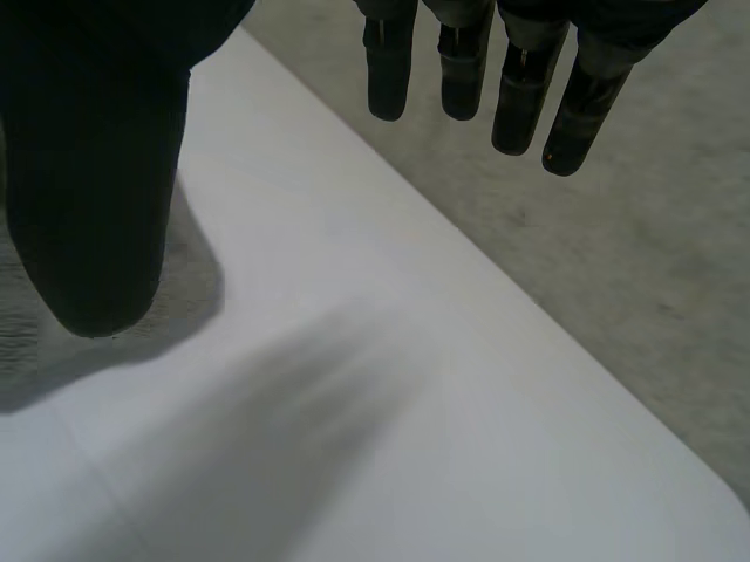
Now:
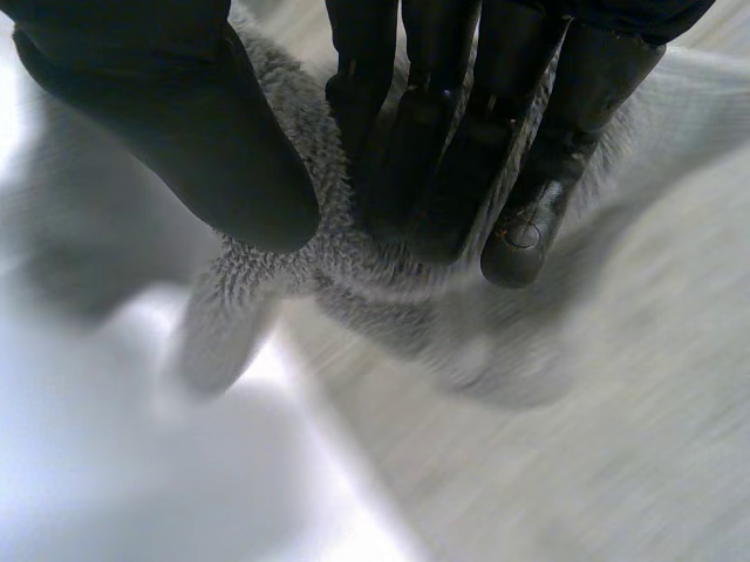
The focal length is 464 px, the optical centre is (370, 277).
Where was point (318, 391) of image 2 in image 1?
[389, 177]
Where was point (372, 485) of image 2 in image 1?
[456, 243]
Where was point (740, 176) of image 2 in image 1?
out of view
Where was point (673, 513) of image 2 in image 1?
out of view
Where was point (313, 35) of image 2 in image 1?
out of view
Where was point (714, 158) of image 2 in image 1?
out of view
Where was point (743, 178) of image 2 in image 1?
out of view
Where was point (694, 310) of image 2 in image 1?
out of view
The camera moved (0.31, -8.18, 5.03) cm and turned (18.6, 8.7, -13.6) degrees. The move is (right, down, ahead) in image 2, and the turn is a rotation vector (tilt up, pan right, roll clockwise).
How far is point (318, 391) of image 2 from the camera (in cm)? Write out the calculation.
Match in image 1: (389, 177)
Lens distortion: small
Without the rotation = (389, 177) rotated by (-18.6, -8.7, 13.6) degrees = (324, 327)
Parallax in y = 327 - 391 = -64 px
Pixels from centre = 327 - 277 = 50 px
Depth = (focal length · move down - pixels from centre · move ahead) / parallax = (464 · (-8.18) - 50 · 5.03) / (-64) = (-3795.52 - 251.5) / (-64) = -4047.02 / (-64) = 63.2 cm
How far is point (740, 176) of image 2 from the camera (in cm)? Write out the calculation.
Match in image 1: out of view, so can't triangulate
Estimated depth ≈ 50.4 cm
